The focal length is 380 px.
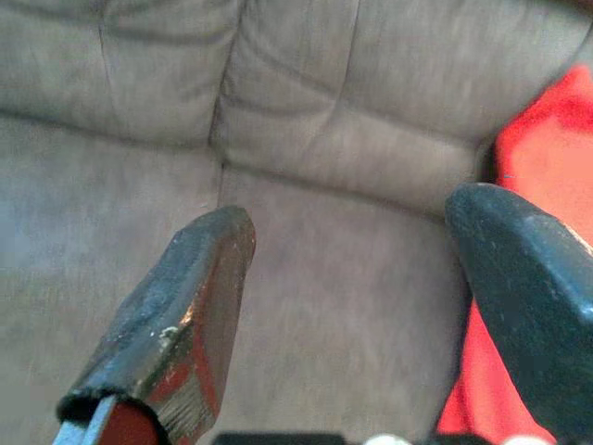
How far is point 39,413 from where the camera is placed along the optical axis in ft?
0.889

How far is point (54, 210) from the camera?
36.1 cm

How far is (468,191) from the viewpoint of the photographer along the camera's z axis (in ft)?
0.303

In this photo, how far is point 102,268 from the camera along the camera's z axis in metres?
0.348

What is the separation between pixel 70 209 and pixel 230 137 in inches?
8.61

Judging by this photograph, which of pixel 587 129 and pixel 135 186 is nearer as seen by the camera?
pixel 135 186

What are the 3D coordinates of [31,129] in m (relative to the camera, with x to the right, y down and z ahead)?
(-0.301, -0.095, 0.414)

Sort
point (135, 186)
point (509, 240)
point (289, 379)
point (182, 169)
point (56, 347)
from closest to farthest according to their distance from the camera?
point (509, 240), point (56, 347), point (289, 379), point (135, 186), point (182, 169)

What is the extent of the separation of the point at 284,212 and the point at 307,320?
0.152 m

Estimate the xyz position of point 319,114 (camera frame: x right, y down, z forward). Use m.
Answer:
(0.029, -0.132, 0.494)

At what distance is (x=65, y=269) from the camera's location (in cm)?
33.2

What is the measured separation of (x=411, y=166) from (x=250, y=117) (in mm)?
245

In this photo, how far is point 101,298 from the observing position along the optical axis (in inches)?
13.11

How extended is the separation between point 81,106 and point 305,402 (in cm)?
41.4

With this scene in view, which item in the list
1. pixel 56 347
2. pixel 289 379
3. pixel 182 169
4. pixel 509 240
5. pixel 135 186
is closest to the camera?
pixel 509 240

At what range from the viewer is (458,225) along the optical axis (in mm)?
94

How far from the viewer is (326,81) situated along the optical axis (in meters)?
0.471

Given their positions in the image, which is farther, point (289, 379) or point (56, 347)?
point (289, 379)

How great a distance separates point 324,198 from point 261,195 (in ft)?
0.310

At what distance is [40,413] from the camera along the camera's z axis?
272 millimetres

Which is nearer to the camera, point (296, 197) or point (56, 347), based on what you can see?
point (56, 347)

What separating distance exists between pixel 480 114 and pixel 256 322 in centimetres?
40.6

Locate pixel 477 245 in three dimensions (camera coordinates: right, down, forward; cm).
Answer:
(4.1, 0.7, 8.3)
